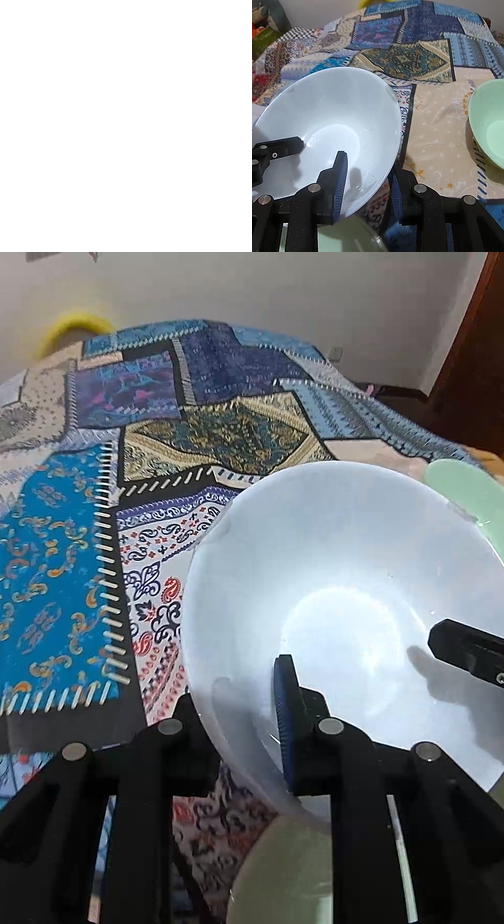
distance from camera to the large white bowl located at <329, 132>? Measure in meters. Digits only.

0.166

how far away is the spot at <262, 188> from the camera in this shot
Measure in meters. Digits only.

0.118

Given the spot at <498, 87> and the blue patchwork cloth located at <423, 47>, return the one closer to the camera.

spot at <498, 87>

Less than 0.53 m between the lens and the spot at <288, 2>? Yes or no?

No.

Let me know the depth of the spot at <484, 93>. Measure in meters. Digits only.

0.192

How far is the large white bowl located at <329, 132> located from the blue patchwork cloth located at <423, 47>? Measure in meters. Digits only.

0.349

From this vantage point, how far off is the spot at <300, 72>? Measure in meters. Digits only.

0.505

Range to the spot at <447, 123>? Measure in meters. Digits only.

0.218

